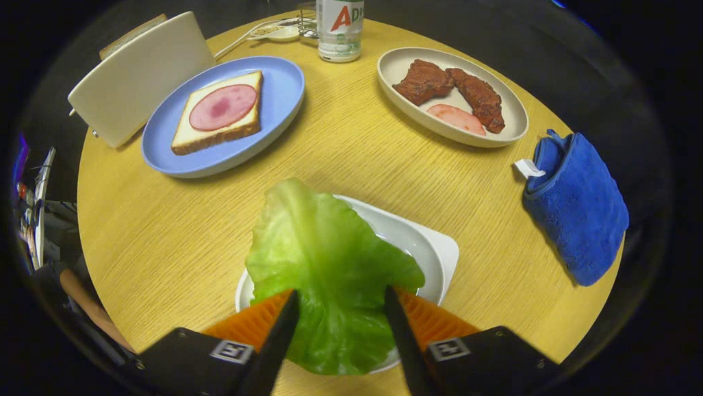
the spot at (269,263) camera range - 5 inches
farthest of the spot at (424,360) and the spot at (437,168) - the spot at (437,168)
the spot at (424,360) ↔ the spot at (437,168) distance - 7 inches
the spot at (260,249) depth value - 5 inches
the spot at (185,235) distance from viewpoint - 6 inches
